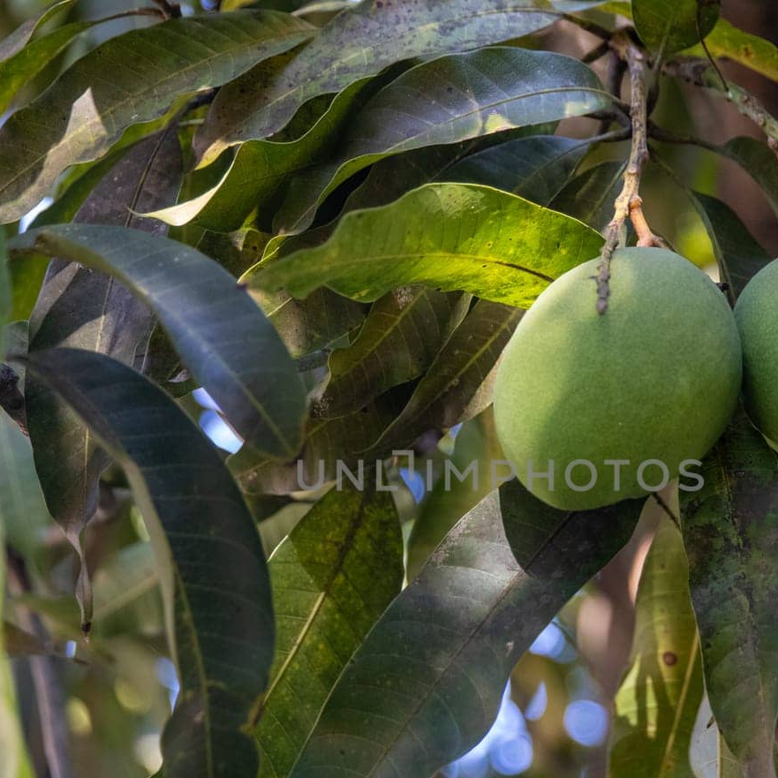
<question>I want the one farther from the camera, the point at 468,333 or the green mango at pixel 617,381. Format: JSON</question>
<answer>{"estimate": "point at 468,333"}</answer>
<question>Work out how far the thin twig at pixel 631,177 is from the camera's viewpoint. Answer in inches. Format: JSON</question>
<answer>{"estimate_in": 27.3}</answer>
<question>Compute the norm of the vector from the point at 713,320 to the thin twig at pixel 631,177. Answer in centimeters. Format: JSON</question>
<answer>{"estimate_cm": 6.7}</answer>
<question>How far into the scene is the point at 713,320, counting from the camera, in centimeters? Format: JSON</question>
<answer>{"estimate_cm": 65.6}</answer>
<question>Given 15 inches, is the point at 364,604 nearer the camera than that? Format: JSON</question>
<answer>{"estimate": false}</answer>
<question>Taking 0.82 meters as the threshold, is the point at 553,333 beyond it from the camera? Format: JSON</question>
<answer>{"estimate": false}</answer>
